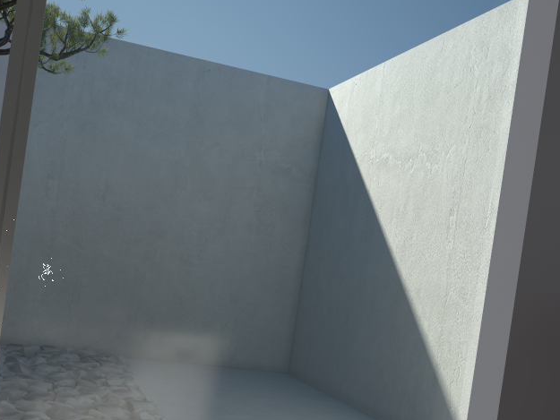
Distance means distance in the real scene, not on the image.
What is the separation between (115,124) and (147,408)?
0.47 metres

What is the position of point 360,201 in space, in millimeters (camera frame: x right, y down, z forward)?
(148, -14, 1455)

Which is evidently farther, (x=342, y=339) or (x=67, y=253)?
(x=342, y=339)

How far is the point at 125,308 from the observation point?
132cm

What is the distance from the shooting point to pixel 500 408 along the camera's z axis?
4.59 ft

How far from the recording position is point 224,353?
4.49 ft

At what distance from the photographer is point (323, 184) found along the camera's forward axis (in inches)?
56.5

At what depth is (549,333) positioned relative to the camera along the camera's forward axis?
1.44 m

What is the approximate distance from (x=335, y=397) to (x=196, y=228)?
0.40m

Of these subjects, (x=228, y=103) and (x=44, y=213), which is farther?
(x=228, y=103)

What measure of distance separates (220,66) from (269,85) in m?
0.09

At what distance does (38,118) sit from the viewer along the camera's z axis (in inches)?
50.9

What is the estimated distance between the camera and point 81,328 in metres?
1.30

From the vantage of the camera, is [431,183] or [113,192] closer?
[113,192]

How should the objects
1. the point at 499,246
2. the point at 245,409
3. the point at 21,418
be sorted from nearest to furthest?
the point at 21,418
the point at 245,409
the point at 499,246

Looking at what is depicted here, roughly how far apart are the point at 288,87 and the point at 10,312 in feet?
1.97

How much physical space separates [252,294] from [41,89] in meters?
0.48

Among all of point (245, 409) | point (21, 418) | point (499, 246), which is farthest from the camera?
point (499, 246)

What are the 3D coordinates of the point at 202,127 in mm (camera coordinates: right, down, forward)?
(-130, -138, 1372)

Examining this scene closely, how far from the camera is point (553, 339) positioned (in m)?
1.44

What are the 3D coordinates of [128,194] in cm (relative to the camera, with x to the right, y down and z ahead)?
(-25, -2, 133)

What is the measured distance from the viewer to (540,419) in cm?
143

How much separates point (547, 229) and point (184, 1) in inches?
29.7
